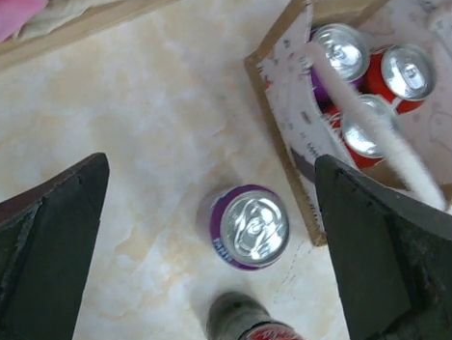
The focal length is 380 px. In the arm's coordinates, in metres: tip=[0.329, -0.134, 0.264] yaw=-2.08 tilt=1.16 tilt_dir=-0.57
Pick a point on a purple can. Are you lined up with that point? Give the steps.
Purple can: at (244, 218)
Where the gripper would land if it went straight down: (179, 202)
Offset right in the image ≈ 0.043 m
Offset up in the image ≈ -0.018 m
Image right, in the arm's axes = (cos(yaw), sin(yaw)) = (cos(-2.08), sin(-2.08)) = (-0.487, -0.873)
Image up, in the arm's axes = (-sin(yaw), cos(yaw)) = (0.873, -0.487)
Move = offset right × image right + offset up × image up = 0.043 × (-0.487, -0.873) + (-0.018) × (0.873, -0.487) = (-0.037, -0.029) m
New position = tip + move = (0.329, -0.134) + (-0.037, -0.029) = (0.292, -0.163) m
Length of the move = √((-0.037)² + (-0.029)²) = 0.047 m
Lined up (within 0.02 m)? 0.047 ≥ 0.02, so no
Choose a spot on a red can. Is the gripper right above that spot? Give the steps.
Red can: at (402, 70)
Where the gripper would land if it went straight down: (179, 202)
Offset right in the image ≈ 0.188 m
Offset up in the image ≈ 0.108 m
Image right, in the arm's axes = (cos(yaw), sin(yaw)) = (cos(-2.08), sin(-2.08)) = (-0.487, -0.873)
Image up, in the arm's axes = (-sin(yaw), cos(yaw)) = (0.873, -0.487)
Move = offset right × image right + offset up × image up = 0.188 × (-0.487, -0.873) + 0.108 × (0.873, -0.487) = (0.003, -0.217) m
New position = tip + move = (0.329, -0.134) + (0.003, -0.217) = (0.332, -0.351) m
Length of the move = √(0.003² + (-0.217)²) = 0.217 m
Lined up (within 0.02 m)? 0.217 ≥ 0.02, so no
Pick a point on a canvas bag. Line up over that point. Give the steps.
Canvas bag: at (451, 128)
Where the gripper would land if it went straight down: (179, 202)
Offset right in the image ≈ 0.256 m
Offset up in the image ≈ 0.066 m
Image right, in the arm's axes = (cos(yaw), sin(yaw)) = (cos(-2.08), sin(-2.08)) = (-0.487, -0.873)
Image up, in the arm's axes = (-sin(yaw), cos(yaw)) = (0.873, -0.487)
Move = offset right × image right + offset up × image up = 0.256 × (-0.487, -0.873) + 0.066 × (0.873, -0.487) = (-0.067, -0.256) m
New position = tip + move = (0.329, -0.134) + (-0.067, -0.256) = (0.262, -0.390) m
Length of the move = √((-0.067)² + (-0.256)²) = 0.265 m
Lined up before moving (within 0.02 m)? 0.265 ≥ 0.02, so no
